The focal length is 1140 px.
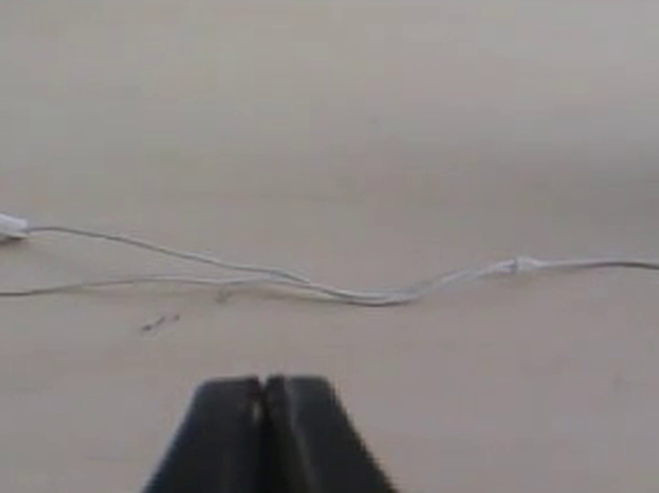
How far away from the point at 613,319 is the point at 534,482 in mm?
80

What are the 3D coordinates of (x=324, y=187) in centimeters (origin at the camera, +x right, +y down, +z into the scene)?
(-0.2, -2.3, 45.0)

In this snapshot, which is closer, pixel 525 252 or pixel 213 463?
pixel 213 463

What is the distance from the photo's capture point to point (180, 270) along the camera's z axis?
40.6cm

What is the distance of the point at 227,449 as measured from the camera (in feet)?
0.33

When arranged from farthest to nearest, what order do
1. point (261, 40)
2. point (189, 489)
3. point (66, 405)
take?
1. point (261, 40)
2. point (66, 405)
3. point (189, 489)

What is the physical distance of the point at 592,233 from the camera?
1.438 ft

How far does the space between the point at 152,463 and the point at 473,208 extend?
169 mm

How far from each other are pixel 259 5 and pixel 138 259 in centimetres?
20.1

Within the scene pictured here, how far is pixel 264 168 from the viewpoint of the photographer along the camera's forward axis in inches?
17.97

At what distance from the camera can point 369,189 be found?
0.45m

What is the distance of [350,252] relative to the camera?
0.42m

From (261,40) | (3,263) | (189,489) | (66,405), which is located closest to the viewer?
(189,489)

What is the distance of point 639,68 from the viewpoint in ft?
1.76

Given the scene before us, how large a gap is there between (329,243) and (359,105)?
96 mm

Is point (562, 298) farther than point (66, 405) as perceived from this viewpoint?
Yes

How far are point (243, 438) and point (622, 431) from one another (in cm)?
28.2

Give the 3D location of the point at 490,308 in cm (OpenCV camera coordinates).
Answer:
(5.5, 2.1, 40.3)

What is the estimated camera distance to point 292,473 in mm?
96

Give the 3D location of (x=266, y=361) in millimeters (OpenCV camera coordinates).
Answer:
(-21, 37, 375)

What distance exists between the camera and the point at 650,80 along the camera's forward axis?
52.8 centimetres

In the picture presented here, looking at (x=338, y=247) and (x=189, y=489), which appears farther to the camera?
(x=338, y=247)

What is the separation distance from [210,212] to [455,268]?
94 millimetres
